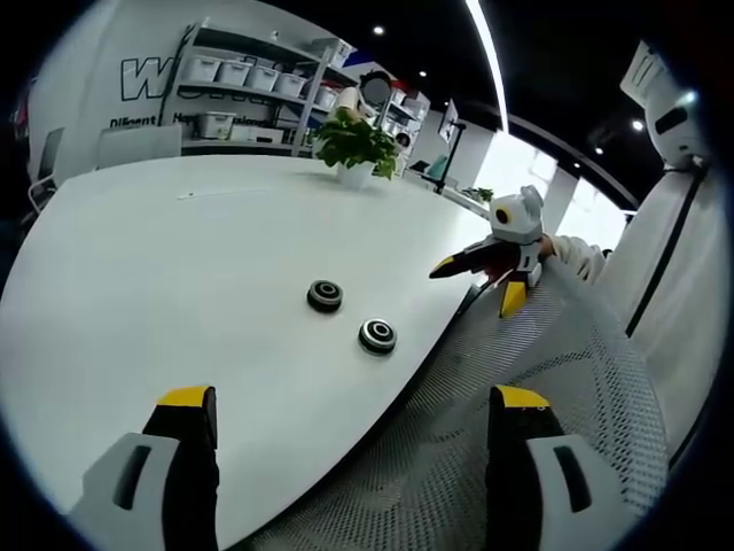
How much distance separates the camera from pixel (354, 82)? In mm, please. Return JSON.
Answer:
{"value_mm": 2398}
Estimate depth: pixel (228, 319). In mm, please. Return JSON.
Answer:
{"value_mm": 227}
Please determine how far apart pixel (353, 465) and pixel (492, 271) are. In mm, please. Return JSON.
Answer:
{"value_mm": 329}
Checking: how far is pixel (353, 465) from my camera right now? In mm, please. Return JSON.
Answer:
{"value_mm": 163}
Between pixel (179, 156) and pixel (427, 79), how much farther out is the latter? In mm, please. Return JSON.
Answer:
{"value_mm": 2884}
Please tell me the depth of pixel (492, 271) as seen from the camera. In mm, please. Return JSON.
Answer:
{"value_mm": 344}
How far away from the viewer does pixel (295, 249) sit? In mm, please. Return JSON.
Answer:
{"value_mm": 391}
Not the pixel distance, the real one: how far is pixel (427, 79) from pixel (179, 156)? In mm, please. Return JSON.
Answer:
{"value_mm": 5162}
